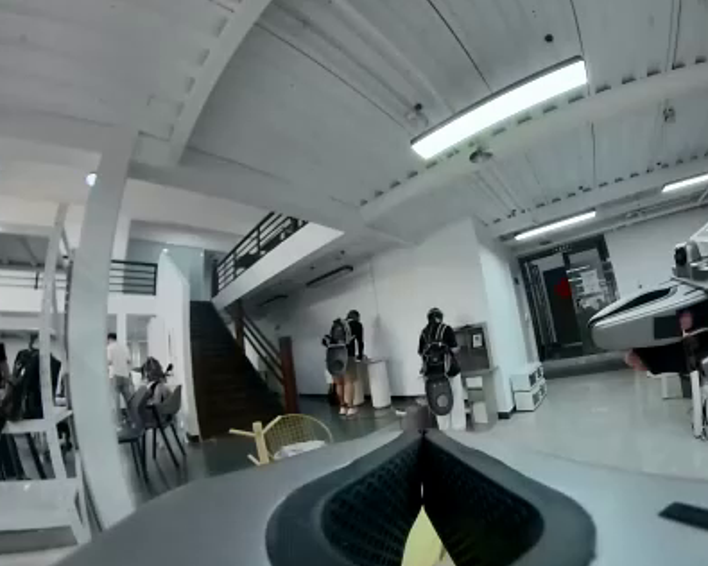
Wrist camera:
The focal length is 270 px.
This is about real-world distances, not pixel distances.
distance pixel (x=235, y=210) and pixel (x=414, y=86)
About 6.149 m.

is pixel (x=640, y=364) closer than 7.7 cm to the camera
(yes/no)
No.

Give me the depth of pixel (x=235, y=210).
About 6.729 m.

